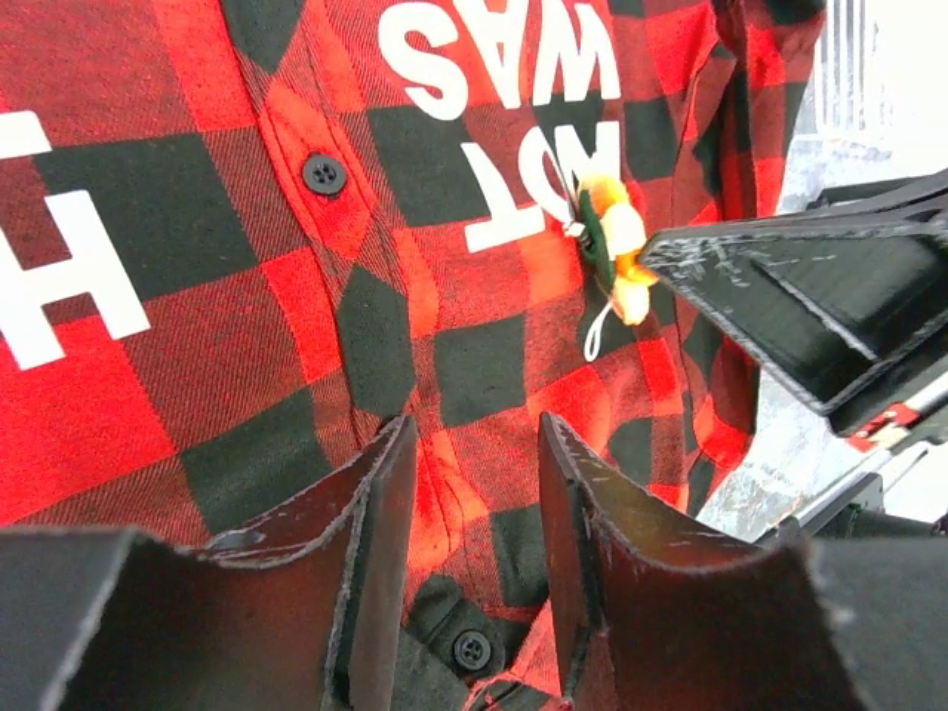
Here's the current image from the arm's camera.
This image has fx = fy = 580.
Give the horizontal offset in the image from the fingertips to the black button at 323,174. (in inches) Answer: 1.7 inches left
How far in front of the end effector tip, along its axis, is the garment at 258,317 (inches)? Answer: 1.0 inches
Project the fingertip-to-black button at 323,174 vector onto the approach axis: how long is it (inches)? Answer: 2.6 inches
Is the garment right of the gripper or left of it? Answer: left
